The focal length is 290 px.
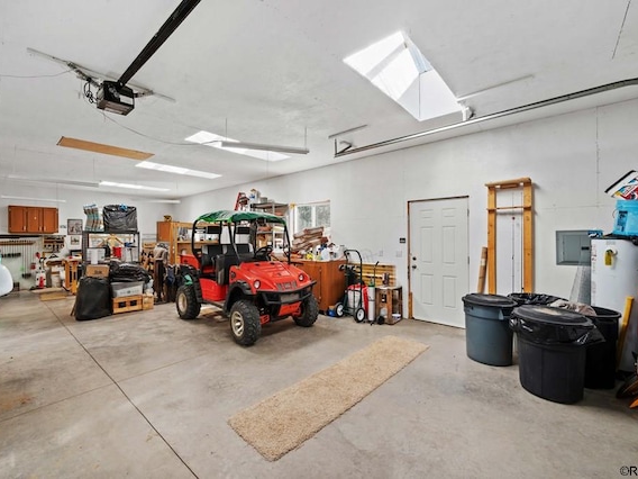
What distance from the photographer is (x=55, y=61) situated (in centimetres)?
260

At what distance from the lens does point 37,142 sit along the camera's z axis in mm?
4814

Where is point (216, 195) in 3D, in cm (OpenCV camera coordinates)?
(-349, -150, 979)

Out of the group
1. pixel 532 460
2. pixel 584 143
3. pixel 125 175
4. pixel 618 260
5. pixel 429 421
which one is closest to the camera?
pixel 532 460

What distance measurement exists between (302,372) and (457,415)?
1501mm

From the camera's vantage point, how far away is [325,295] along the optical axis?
5.63 metres

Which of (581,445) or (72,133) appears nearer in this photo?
(581,445)

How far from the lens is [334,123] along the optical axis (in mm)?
4226

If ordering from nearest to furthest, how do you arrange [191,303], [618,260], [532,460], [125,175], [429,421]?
1. [532,460]
2. [429,421]
3. [618,260]
4. [191,303]
5. [125,175]

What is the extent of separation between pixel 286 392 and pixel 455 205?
3900 millimetres

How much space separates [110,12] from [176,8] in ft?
2.05

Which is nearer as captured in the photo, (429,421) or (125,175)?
(429,421)

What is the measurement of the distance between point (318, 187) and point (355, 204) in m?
1.12

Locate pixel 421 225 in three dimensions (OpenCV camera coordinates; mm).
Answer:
(1813, -250, 5296)

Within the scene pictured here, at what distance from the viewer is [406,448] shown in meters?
2.09

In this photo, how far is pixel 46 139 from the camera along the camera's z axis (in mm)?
4722

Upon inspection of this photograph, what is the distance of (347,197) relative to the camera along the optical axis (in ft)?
20.6

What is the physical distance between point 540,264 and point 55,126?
7.21 meters

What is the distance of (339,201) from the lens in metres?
6.42

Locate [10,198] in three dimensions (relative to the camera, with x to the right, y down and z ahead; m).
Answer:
(-9.07, -1.21, 8.27)

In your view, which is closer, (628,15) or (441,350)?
(628,15)

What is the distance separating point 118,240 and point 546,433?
29.9 feet

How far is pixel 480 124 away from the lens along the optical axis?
14.2 feet
